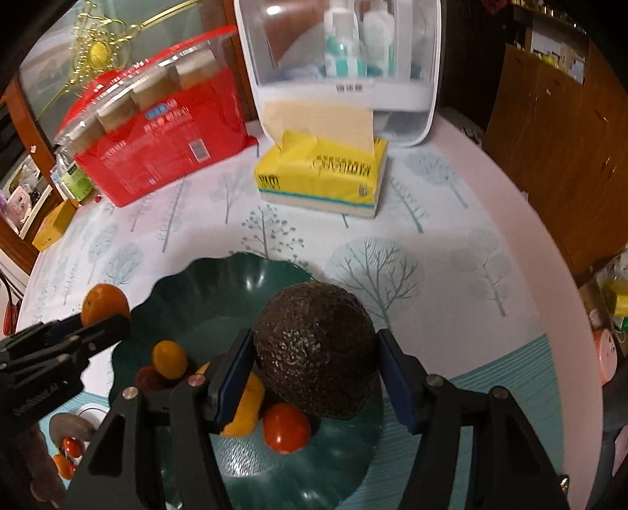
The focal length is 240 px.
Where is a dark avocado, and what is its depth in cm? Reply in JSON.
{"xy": [314, 333], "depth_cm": 9.2}
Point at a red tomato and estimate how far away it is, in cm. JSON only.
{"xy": [286, 425], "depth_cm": 12.6}
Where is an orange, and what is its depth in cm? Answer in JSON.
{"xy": [168, 355], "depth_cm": 15.3}
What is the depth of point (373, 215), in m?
0.238
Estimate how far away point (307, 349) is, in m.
0.090
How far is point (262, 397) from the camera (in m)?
0.135
